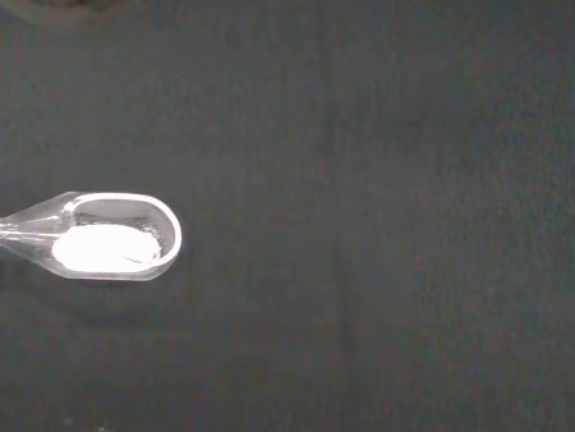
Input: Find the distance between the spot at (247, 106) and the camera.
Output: 38.1cm
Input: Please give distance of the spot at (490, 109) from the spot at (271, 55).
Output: 11.4cm
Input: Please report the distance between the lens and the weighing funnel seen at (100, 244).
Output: 32.1cm
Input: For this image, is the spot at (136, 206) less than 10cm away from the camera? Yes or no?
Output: no
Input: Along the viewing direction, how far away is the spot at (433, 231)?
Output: 35.9cm
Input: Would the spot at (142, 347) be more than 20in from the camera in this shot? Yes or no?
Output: no
